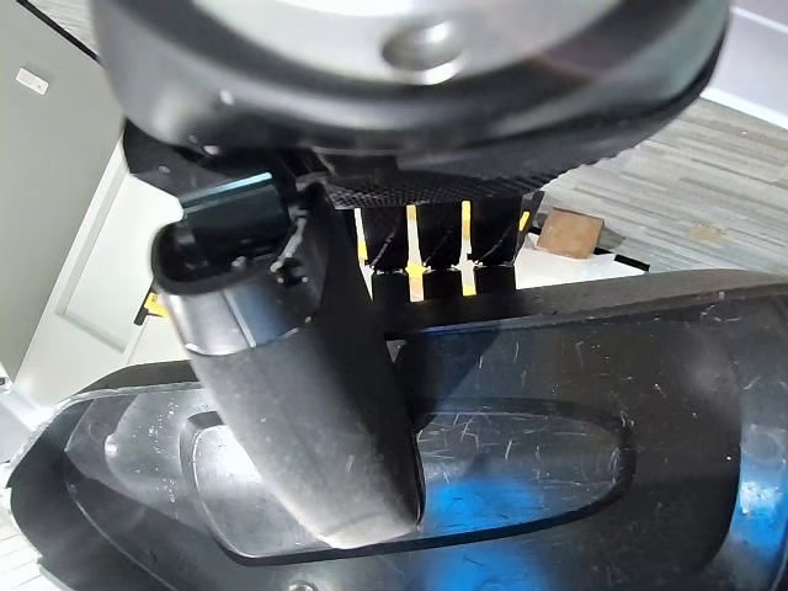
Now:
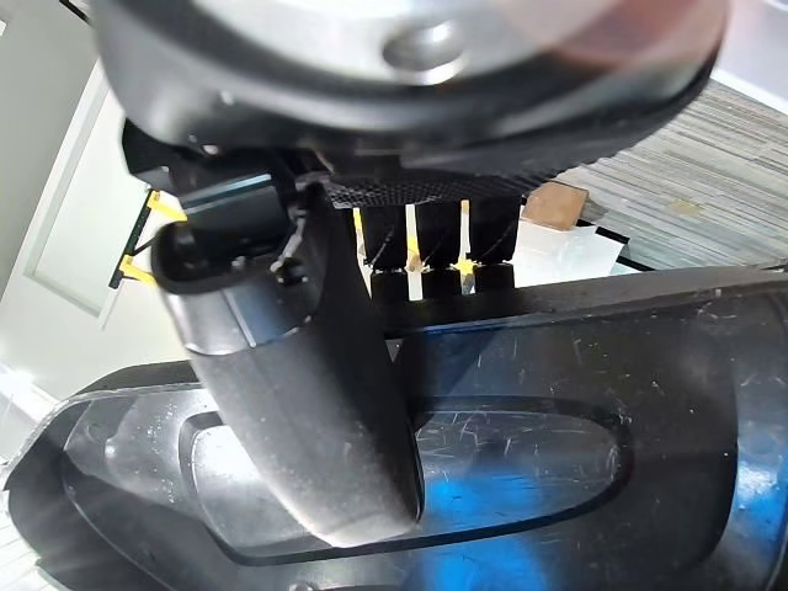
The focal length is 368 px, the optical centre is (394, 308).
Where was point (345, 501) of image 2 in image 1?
moved
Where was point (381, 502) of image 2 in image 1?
moved
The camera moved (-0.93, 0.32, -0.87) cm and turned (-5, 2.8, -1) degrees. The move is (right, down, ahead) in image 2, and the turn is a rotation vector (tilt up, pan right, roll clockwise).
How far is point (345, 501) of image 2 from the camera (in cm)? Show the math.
Same point in image 1: it moved, so can't triangulate
Depth ~ 8.0 cm
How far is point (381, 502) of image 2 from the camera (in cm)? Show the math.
Same point in image 1: it moved, so can't triangulate
Depth ~ 8.4 cm
